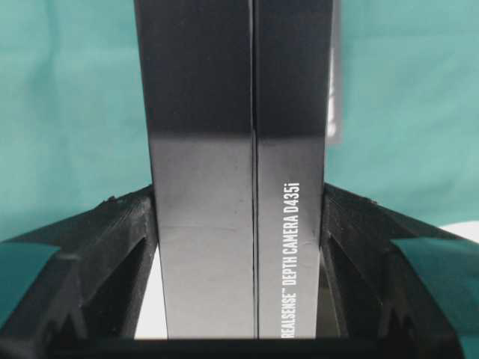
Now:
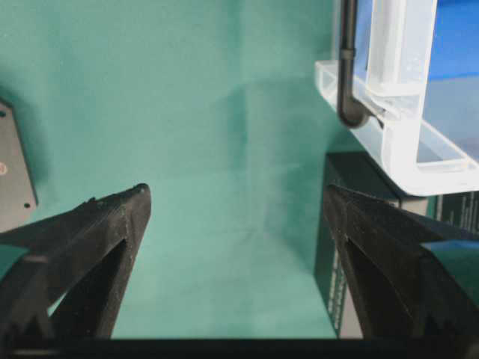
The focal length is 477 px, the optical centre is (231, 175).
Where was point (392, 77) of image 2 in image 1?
out of view
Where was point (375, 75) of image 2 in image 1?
out of view
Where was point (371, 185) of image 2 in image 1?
out of view
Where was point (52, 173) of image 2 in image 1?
out of view
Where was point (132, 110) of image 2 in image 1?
out of view
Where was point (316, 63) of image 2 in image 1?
out of view
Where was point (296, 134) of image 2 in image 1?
out of view
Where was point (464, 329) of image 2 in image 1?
on the gripper
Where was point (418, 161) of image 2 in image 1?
out of view
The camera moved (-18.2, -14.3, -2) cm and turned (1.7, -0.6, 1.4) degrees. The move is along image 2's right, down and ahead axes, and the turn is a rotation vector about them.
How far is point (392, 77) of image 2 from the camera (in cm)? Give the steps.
Same point in image 1: out of view, so can't triangulate
Depth ≈ 22.9 cm
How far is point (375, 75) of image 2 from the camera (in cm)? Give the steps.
Same point in image 1: out of view, so can't triangulate
Depth ≈ 23.5 cm
